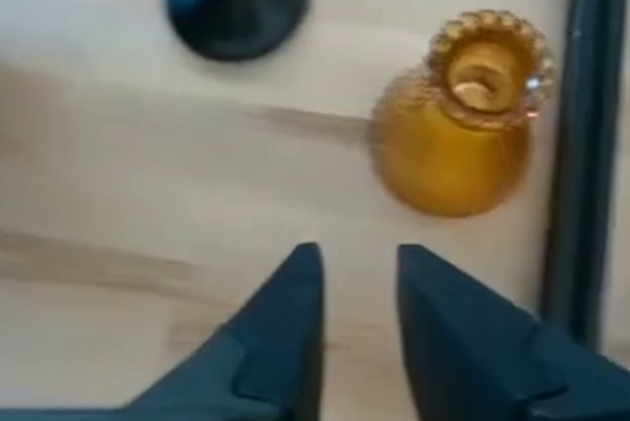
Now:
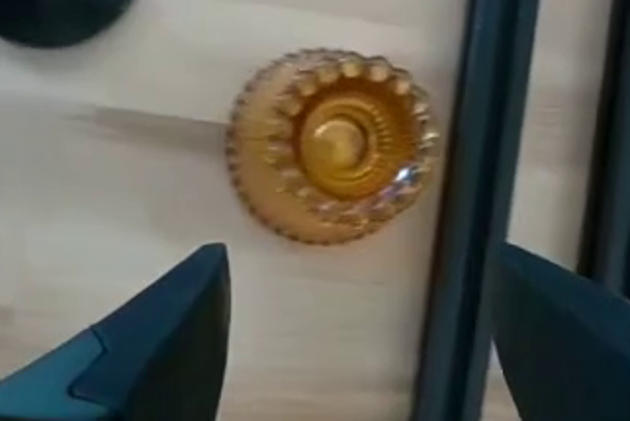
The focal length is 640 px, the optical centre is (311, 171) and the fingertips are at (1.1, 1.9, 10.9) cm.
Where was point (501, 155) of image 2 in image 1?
[604, 141]
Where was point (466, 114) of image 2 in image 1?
[571, 112]
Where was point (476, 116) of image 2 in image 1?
[580, 110]
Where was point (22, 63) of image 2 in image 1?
[216, 75]
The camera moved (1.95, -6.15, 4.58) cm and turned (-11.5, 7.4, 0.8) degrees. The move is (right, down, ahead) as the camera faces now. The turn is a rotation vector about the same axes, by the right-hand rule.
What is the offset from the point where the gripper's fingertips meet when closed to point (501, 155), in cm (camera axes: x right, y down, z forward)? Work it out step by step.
Match in image 1: (604, 141)
Lens distortion: small
Corrected for the turn = (604, 141) rotated by (11.5, -7.4, -0.8) degrees = (515, 10)
Disparity in y = 10 − 155 = -145 px
Pixels from centre = 10 − 171 = -161 px
Depth = (focal length × move down − pixels from centre × move ahead) / disparity = (640 × (-6.15) − (-161) × 4.58) / (-145) = (-3936 − (-737.38)) / (-145) = -3198.62 / (-145) = 22.1 cm
Right of the camera = (x − centre x) × depth / focal length = (501 − 311) × 22.1 / 640 = 6.6 cm
Down from the camera = (y − centre y) × depth / focal length = (155 − 171) × 22.1 / 640 = -0.6 cm
From the fingertips = (right, down, depth) − fingertips = (6.6, -0.6, 22.1) − (1.1, 1.9, 10.9) = (5.5, -2.5, 11.2) cm
Is that point where the fingertips would close? no
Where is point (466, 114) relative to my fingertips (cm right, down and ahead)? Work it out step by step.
Match in image 1: (571, 112)
Lens distortion: small
Corrected for the turn = (571, 112) rotated by (11.5, -7.4, -0.8) degrees = (485, -20)
Disparity in y = -20 − 114 = -134 px
Pixels from centre = -20 − 171 = -191 px
Depth = (focal length × move down − pixels from centre × move ahead) / disparity = (640 × (-6.15) − (-191) × 4.58) / (-134) = (-3936 − (-874.78)) / (-134) = -3061.22 / (-134) = 22.8 cm
Right of the camera = (x − centre x) × depth / focal length = (466 − 311) × 22.8 / 640 = 5.5 cm
Down from the camera = (y − centre y) × depth / focal length = (114 − 171) × 22.8 / 640 = -2.0 cm
From the fingertips = (right, down, depth) − fingertips = (5.5, -2.0, 22.8) − (1.1, 1.9, 10.9) = (4.4, -3.9, 11.9) cm
Is that point where the fingertips would close? no
